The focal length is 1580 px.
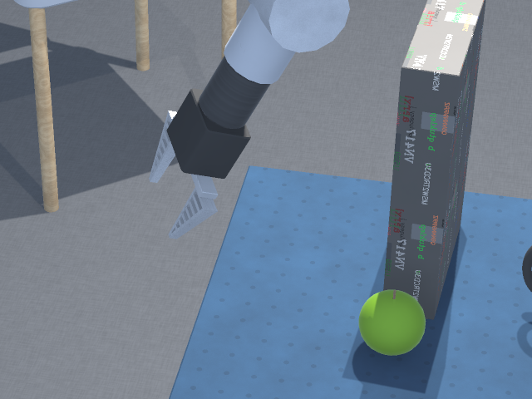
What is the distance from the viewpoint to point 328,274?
1.731 meters

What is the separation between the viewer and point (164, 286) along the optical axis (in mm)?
2785

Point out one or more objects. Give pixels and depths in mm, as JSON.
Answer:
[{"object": "box", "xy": [432, 148], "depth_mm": 1549}]

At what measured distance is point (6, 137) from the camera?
10.375 feet

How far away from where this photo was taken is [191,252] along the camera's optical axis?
2.867 meters

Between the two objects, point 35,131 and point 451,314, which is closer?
point 451,314

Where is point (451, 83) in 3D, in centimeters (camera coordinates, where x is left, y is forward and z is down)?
(-17.7, 150.2, -11.1)

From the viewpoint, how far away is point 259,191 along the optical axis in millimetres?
1857

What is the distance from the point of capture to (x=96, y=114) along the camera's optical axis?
323.9cm

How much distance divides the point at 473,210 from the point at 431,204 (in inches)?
10.14

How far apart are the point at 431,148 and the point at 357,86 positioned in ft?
5.936

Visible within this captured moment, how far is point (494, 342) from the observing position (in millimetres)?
1644

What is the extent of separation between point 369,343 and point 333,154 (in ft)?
5.084

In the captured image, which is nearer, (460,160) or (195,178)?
(195,178)

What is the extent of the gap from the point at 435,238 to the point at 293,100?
1.710 meters

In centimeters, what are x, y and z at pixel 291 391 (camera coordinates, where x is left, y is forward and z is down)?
(-2.5, 157.6, 19.2)

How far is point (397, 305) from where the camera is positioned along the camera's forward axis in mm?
1592

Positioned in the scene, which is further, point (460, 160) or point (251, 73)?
point (460, 160)
